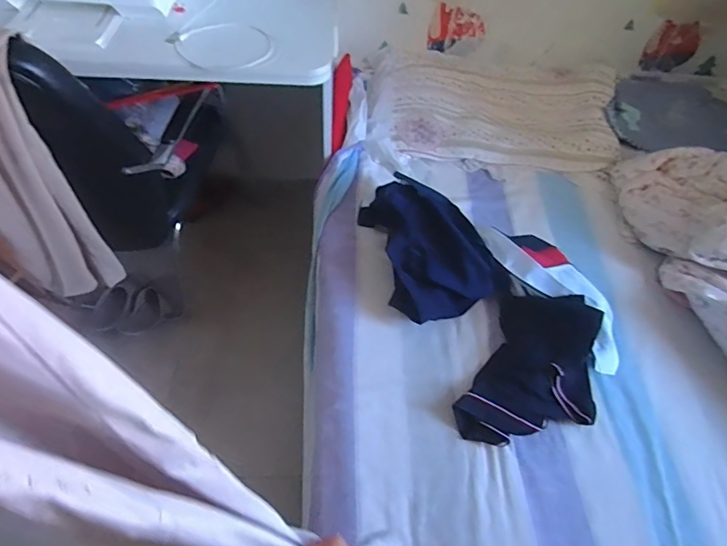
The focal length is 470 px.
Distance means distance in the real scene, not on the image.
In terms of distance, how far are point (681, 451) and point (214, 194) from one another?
4.712 ft

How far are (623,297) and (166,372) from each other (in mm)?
1245

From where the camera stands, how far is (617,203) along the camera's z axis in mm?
1209

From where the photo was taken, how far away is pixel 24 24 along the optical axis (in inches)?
43.36

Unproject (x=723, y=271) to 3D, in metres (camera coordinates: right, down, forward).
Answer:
(0.776, -0.003, 0.996)

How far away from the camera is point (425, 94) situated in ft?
4.416

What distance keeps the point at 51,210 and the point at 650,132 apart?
1540 millimetres

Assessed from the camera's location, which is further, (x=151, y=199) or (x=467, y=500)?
(x=151, y=199)

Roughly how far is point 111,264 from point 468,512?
0.932 meters

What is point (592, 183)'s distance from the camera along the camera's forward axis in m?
1.288

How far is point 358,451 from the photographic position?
33.43 inches

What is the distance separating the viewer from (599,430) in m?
0.872

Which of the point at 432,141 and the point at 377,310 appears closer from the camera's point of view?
the point at 377,310

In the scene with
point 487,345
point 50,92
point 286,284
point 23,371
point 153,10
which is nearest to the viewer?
point 23,371

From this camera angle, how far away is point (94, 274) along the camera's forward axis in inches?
43.58

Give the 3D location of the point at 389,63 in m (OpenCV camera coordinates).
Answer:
(0.081, -0.650, 1.459)

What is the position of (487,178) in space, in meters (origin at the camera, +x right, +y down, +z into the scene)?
(0.344, -0.261, 1.293)

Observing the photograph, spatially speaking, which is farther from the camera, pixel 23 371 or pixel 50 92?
pixel 50 92

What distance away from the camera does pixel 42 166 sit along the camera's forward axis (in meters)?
0.889

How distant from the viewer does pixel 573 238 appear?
118.2 centimetres

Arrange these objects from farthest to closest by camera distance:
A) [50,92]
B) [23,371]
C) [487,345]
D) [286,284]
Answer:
[286,284] → [487,345] → [50,92] → [23,371]

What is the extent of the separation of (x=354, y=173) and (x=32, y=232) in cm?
73.3

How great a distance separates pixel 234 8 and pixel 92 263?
0.676 meters
